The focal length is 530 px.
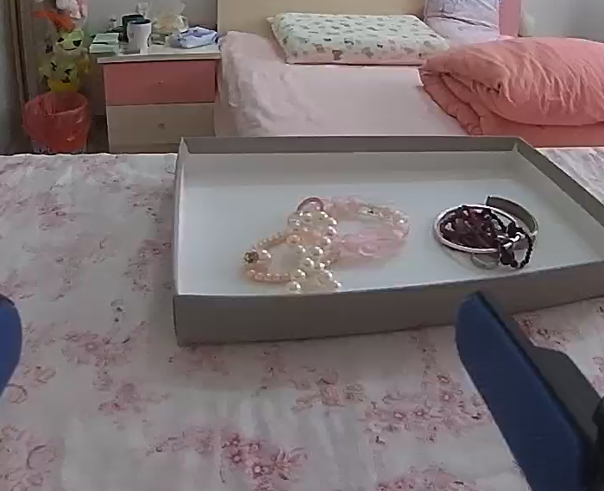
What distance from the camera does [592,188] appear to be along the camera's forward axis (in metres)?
0.47

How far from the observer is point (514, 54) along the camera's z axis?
130.5 cm

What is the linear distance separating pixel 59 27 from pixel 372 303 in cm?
199.5

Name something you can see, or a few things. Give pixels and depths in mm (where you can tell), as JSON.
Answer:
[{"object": "shallow grey tray", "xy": [207, 324], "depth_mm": 269}, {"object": "pearl bracelet", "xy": [298, 263]}, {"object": "pink nightstand", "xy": [160, 95], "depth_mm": 1877}, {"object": "dark bead string", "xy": [488, 233]}, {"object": "orange quilt", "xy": [544, 91], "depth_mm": 1199}, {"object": "pink bead bracelet", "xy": [368, 224]}]

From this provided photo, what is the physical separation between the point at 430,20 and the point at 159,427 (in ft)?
7.28

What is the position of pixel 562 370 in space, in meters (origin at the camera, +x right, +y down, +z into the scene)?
(0.046, 0.024, 0.085)

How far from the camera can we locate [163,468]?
0.695ft

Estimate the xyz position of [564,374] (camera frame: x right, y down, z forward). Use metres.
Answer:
(0.047, 0.024, 0.084)

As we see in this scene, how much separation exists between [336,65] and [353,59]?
0.207 ft

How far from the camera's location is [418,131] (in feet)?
4.48

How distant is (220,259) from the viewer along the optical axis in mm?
343

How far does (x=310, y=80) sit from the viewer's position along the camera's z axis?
1639mm

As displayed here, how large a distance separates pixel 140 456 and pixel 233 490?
4.4 cm

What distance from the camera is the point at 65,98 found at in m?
1.87

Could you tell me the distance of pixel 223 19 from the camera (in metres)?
2.02

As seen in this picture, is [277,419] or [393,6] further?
[393,6]

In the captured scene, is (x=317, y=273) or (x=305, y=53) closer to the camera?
(x=317, y=273)
